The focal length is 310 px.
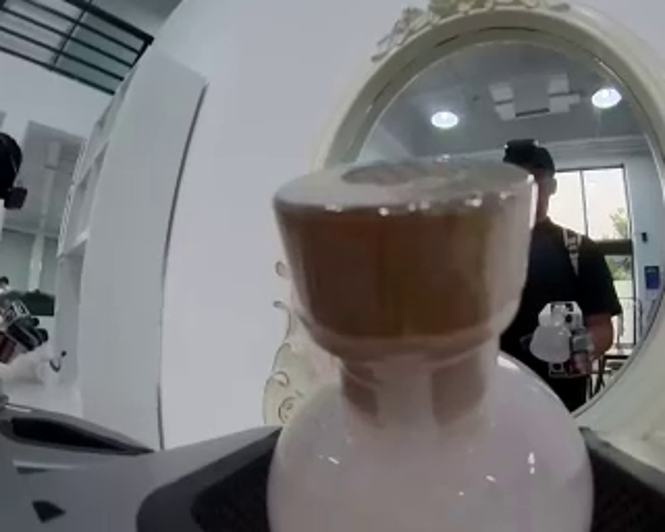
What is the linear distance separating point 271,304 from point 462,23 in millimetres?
527

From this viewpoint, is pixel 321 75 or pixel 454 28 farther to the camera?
pixel 321 75

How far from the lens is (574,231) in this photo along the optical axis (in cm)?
27.0

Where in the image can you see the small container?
(412, 449)

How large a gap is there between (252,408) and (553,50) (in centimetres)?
73.9

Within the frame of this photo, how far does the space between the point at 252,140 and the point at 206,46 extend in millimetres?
969

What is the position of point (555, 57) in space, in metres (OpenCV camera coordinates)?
(0.274, -0.290, 0.303)

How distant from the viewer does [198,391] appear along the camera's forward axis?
2.415 ft

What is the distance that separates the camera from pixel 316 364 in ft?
1.420

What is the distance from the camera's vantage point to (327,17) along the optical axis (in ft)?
2.060

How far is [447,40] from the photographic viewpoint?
0.393 metres

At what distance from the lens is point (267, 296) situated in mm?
555

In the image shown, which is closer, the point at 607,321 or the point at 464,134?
the point at 607,321

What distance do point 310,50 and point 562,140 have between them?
0.566 metres

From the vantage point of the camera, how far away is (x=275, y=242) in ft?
1.846

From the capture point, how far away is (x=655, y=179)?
21.1 cm

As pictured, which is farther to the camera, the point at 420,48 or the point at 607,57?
the point at 420,48

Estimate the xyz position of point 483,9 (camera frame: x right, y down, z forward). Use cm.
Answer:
(18.2, -36.7, 33.6)
